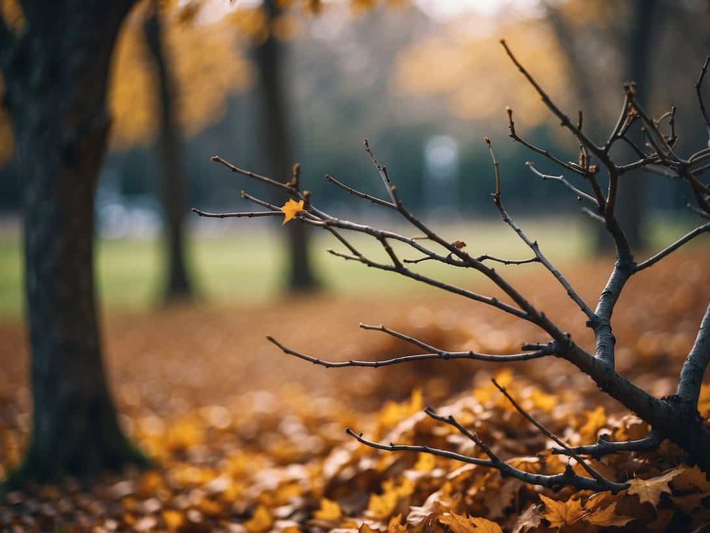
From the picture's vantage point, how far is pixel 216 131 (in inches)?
1761

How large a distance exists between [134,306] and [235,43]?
8.93 metres

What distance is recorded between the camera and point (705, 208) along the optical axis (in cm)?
181

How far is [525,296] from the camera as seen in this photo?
8181 millimetres

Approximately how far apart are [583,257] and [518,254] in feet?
16.5

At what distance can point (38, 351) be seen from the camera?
349cm

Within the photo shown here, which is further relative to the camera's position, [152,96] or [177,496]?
[152,96]

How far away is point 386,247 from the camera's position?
156cm

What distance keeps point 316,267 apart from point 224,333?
4102 mm

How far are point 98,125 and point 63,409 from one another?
64.4 inches

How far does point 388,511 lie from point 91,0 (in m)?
2.97

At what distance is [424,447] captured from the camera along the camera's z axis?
169 centimetres

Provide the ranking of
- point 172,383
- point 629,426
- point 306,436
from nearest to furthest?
point 629,426 → point 306,436 → point 172,383

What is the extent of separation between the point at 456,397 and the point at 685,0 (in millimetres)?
11871

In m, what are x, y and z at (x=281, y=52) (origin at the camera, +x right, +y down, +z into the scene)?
(-1.48, -4.29, 12.02)

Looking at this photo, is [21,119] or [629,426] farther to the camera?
[21,119]

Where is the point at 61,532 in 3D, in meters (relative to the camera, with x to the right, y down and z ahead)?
(-1.27, 1.15, 2.61)

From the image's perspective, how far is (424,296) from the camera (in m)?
10.8

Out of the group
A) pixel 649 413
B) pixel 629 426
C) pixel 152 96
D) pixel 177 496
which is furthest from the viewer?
pixel 152 96

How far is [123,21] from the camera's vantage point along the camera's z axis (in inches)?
133

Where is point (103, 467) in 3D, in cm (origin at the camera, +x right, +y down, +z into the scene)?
(-150, 119, 357)

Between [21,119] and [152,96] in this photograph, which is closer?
[21,119]

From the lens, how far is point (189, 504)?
291 cm
